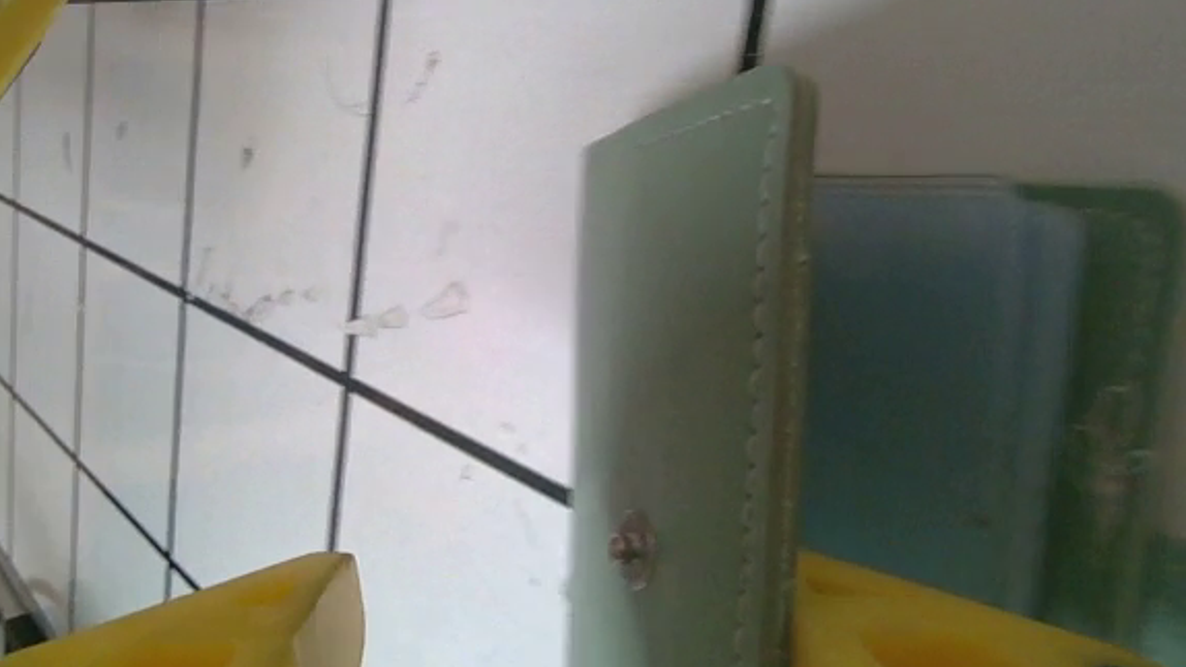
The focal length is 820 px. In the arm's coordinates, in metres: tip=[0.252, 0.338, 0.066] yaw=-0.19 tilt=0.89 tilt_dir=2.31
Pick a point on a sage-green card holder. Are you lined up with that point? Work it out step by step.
Sage-green card holder: at (670, 434)
Spot straight below the gripper: (773, 504)
Gap right in the image ≈ 0.008 m (measured in the arm's xy plane; from this camera angle, the point appears left of the landing spot)
Gap up in the image ≈ 0.017 m
Image right, in the arm's axes = (cos(yaw), sin(yaw)) = (cos(-0.19), sin(-0.19)) = (0.982, -0.189)
Image up, in the arm's axes = (-sin(yaw), cos(yaw)) = (0.189, 0.982)
Move = gap right × image right + gap up × image up = 0.008 × (0.982, -0.189) + 0.017 × (0.189, 0.982) = (0.011, 0.015) m
Target = tip + move = (0.252, 0.338) + (0.011, 0.015) = (0.263, 0.353) m
Length of the move = √(0.011² + 0.015²) = 0.019 m
Lined up (within 0.02 m)? 0.019 < 0.02, so yes
